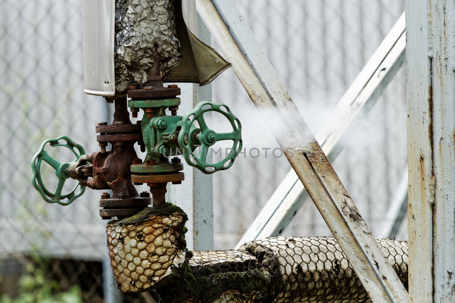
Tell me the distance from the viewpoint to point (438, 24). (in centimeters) 141.9
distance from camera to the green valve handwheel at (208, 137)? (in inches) 60.6
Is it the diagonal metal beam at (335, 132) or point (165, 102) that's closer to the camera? point (165, 102)
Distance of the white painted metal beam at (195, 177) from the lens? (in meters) 2.177
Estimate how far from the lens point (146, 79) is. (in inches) 66.0
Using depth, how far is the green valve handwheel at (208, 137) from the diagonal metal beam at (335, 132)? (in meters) 0.525
